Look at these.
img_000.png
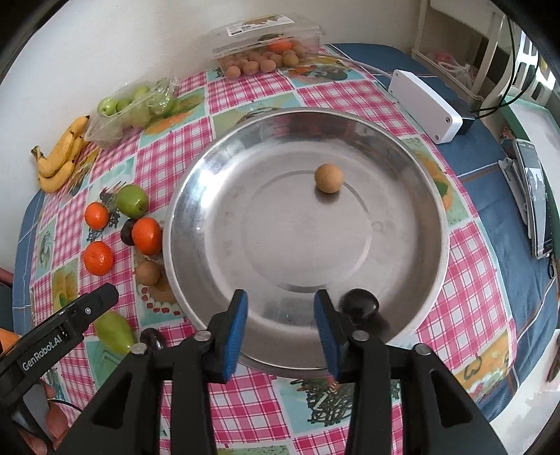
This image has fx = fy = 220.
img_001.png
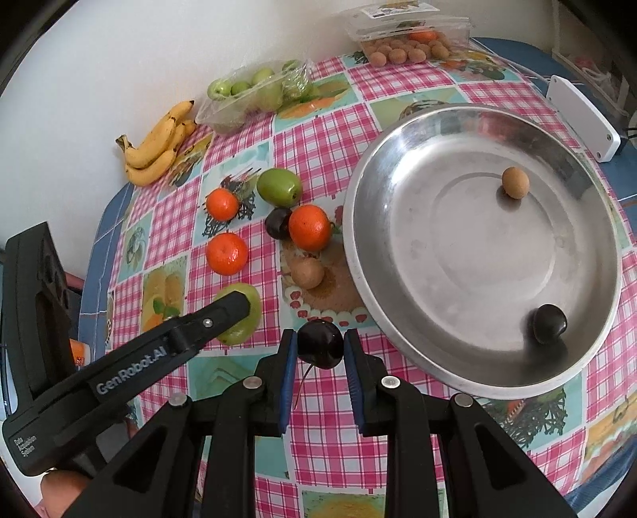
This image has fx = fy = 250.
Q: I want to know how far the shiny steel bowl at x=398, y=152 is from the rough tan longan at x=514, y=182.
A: approximately 102 millimetres
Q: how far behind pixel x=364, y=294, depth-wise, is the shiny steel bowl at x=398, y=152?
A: approximately 34 millimetres
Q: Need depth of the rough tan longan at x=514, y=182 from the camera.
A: approximately 134 millimetres
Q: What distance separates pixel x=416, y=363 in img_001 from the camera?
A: approximately 122 millimetres
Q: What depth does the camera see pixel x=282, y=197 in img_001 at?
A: approximately 207 millimetres
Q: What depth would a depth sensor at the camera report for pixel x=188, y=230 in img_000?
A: approximately 180 millimetres
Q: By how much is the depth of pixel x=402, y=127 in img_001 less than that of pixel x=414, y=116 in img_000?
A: 39 millimetres
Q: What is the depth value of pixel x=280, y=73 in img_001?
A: approximately 243 millimetres
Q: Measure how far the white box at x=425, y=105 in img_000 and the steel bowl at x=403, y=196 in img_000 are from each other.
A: approximately 148 millimetres
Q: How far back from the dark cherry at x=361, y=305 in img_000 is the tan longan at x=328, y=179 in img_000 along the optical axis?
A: approximately 35 millimetres
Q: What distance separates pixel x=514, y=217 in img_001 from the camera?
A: approximately 147 millimetres
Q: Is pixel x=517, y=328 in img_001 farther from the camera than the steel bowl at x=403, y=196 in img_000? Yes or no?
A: no
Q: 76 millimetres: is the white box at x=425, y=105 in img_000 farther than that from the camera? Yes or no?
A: yes
